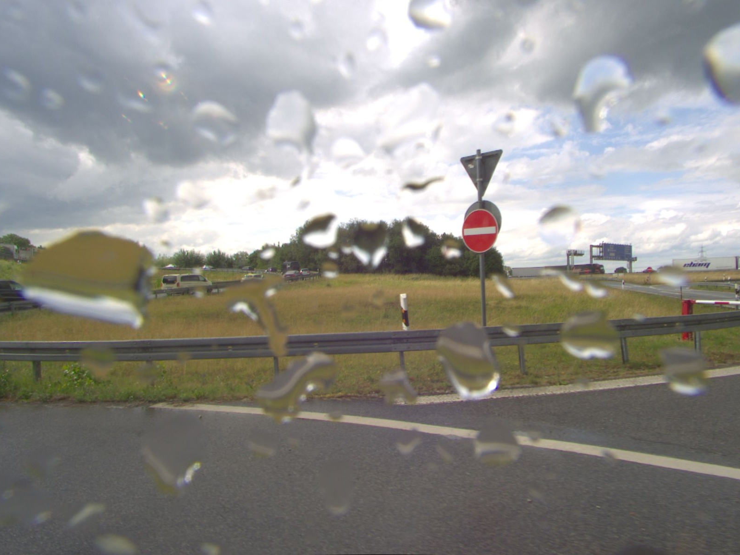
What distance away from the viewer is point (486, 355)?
10068 millimetres

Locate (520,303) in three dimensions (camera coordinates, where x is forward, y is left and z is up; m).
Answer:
(29.44, -9.78, -1.63)

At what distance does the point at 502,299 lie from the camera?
31.8 m

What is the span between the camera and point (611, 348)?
997 centimetres

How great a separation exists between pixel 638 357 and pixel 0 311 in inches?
1097

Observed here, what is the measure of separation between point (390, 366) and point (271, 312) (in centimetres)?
2080

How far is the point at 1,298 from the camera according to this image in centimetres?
2686

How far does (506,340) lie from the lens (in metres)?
7.41

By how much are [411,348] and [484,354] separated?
12.1 ft

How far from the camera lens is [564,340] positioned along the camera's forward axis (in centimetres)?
729

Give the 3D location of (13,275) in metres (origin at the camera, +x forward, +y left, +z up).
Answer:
(67.85, 52.72, 0.30)

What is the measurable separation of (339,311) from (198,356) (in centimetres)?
2238

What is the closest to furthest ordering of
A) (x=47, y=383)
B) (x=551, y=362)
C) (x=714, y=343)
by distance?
(x=47, y=383) < (x=551, y=362) < (x=714, y=343)

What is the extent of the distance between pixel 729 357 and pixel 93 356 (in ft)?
35.0

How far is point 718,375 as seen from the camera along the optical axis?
22.8 ft

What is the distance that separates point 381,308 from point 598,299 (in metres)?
13.8

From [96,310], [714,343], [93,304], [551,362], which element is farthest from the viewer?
[93,304]

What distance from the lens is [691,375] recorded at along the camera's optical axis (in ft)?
22.5

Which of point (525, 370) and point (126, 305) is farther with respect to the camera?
point (126, 305)

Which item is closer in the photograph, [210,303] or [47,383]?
[47,383]

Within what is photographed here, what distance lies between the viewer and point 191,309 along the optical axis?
2833cm

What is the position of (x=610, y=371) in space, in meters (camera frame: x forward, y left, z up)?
(7.42, -3.97, -1.50)

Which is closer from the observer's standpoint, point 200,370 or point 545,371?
point 545,371
